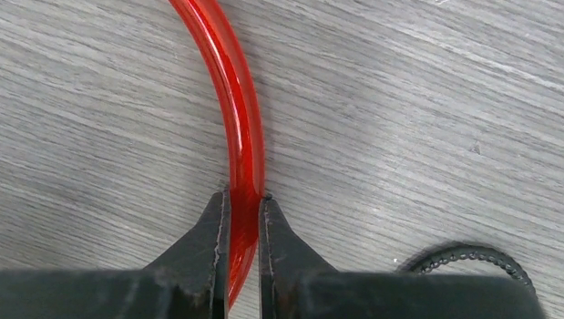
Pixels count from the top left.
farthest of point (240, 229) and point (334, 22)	Point (334, 22).
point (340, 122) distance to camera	145 mm.
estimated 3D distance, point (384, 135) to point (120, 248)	114 mm.
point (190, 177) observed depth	150 mm.
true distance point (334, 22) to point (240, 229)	77 mm.
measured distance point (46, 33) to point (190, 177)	74 mm.
